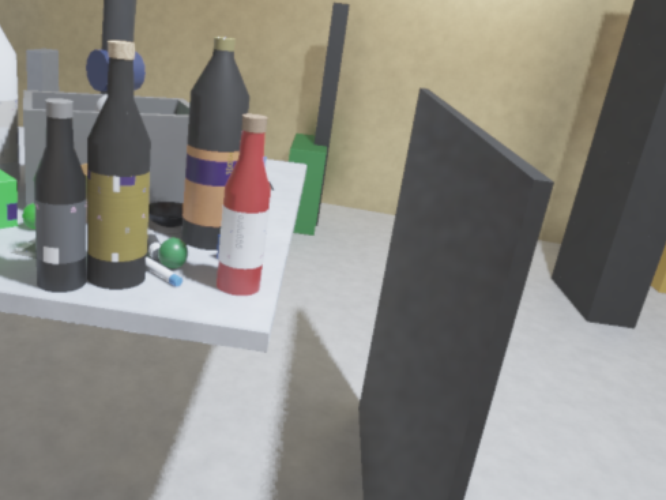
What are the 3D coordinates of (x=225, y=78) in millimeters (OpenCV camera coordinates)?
(-153, -242, 802)

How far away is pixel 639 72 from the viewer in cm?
241.0

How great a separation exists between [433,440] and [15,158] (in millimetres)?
873

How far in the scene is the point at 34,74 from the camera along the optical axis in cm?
208.0

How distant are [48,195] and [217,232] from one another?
0.919ft

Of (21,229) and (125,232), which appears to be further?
(21,229)

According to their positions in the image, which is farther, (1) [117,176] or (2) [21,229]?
(2) [21,229]

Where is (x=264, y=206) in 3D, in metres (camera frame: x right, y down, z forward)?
(-0.087, -0.055, 0.727)

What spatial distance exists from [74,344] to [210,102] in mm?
1313

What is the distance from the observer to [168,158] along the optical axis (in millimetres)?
986

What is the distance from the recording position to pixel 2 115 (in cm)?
97.7

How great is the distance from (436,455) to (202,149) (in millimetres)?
540

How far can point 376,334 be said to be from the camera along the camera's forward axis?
159.0 centimetres

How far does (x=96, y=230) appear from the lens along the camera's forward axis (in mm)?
692

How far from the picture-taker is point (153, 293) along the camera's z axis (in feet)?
2.387

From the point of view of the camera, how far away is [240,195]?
27.86 inches
